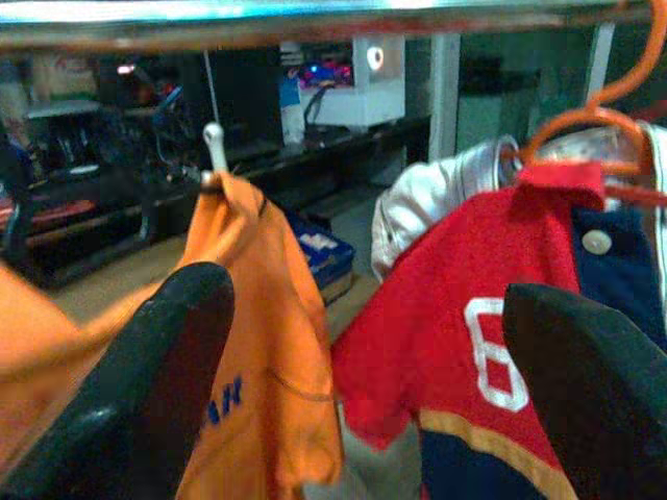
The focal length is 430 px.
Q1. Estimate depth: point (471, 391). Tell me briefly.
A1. It's 354 mm away.

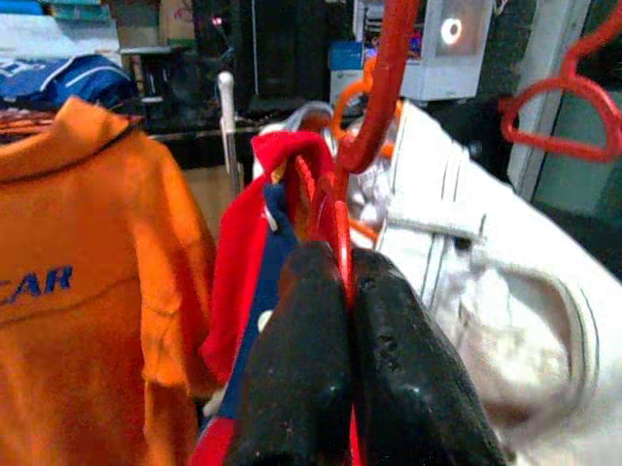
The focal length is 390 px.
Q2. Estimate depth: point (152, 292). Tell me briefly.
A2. It's 389 mm away.

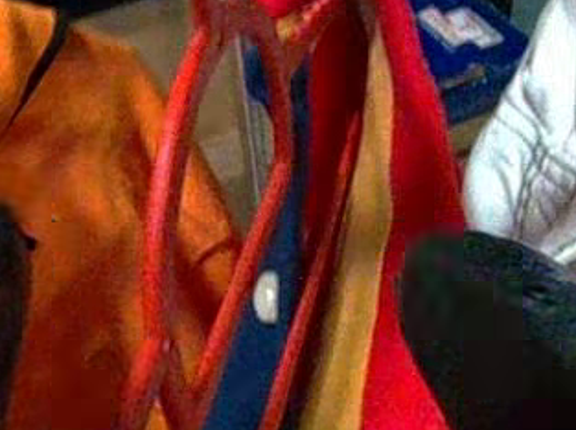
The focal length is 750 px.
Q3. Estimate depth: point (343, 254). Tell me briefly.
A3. It's 210 mm away.

